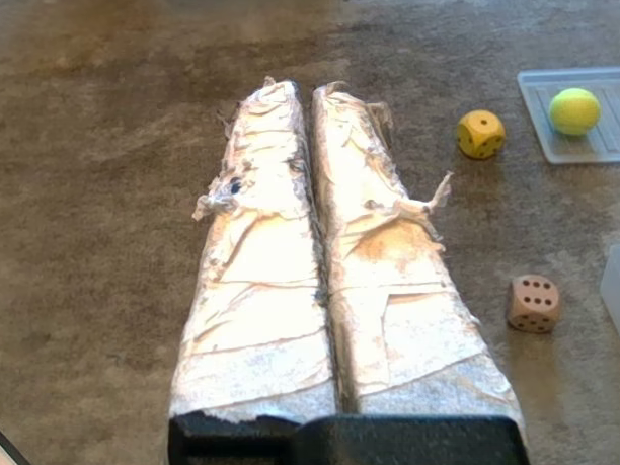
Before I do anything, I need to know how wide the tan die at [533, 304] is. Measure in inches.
2.3 inches
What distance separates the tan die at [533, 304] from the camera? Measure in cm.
73.0 centimetres
